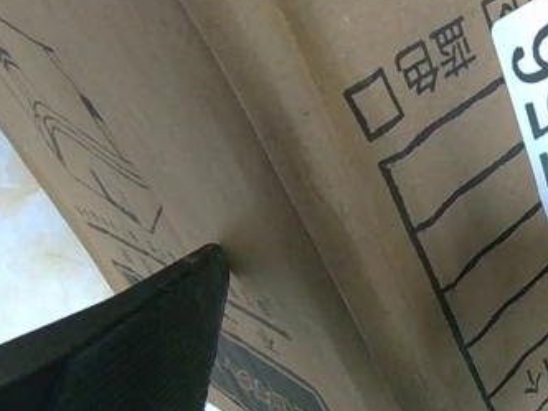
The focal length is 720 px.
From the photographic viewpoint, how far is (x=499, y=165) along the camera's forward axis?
0.111m

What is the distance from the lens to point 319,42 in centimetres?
9.4

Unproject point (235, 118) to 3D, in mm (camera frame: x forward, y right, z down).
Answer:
(104, -5, -12)

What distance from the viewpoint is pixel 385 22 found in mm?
97

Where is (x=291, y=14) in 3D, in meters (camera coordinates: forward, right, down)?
(0.092, 0.002, -0.025)

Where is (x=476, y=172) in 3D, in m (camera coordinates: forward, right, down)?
(0.109, 0.032, -0.005)

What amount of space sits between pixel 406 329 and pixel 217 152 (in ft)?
0.134

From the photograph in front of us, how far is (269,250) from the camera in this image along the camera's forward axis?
12.5cm

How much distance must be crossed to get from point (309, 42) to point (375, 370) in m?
0.055

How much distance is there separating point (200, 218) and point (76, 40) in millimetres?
39

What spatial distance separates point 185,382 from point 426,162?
5.8cm

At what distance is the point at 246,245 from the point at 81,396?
0.144 ft

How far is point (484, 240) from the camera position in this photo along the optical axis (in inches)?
4.47

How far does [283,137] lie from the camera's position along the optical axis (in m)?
0.098

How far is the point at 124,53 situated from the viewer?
0.123 meters

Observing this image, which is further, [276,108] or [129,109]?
[129,109]

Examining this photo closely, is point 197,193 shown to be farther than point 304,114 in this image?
Yes

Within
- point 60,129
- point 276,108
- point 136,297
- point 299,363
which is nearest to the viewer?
point 276,108

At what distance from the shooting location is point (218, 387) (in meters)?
0.233

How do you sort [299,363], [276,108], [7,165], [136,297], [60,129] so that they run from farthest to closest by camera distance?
1. [7,165]
2. [60,129]
3. [299,363]
4. [136,297]
5. [276,108]

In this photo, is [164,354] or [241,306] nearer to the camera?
[164,354]

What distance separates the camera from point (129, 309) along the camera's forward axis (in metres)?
0.112
